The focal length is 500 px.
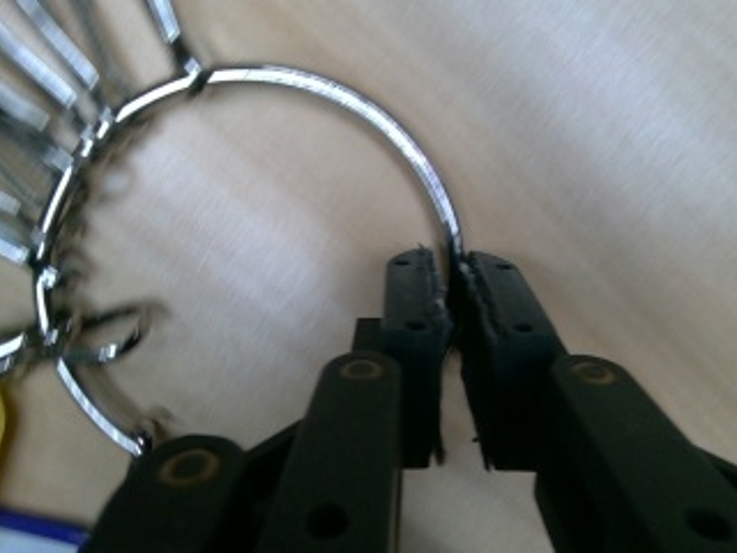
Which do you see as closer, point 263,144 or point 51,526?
point 263,144

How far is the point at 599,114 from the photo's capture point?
0.329 ft

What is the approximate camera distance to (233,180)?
0.10 meters

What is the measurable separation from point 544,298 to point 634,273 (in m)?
0.02

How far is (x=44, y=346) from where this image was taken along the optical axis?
0.367ft

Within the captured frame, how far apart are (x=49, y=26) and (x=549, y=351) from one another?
10.8 cm

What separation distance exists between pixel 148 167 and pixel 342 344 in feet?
0.18

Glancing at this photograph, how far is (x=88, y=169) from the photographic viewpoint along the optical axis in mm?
105

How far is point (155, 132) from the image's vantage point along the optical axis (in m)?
0.10

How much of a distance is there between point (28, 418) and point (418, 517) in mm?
93

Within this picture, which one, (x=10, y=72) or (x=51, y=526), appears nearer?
(x=10, y=72)

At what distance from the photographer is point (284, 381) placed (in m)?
0.12

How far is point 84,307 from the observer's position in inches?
4.42

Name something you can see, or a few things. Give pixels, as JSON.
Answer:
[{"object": "big metal key ring", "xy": [266, 104]}]

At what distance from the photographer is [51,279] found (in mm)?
109

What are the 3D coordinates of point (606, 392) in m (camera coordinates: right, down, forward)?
(0.032, 0.016, 0.065)

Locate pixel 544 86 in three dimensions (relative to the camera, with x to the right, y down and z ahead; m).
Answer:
(0.036, -0.039, 0.099)
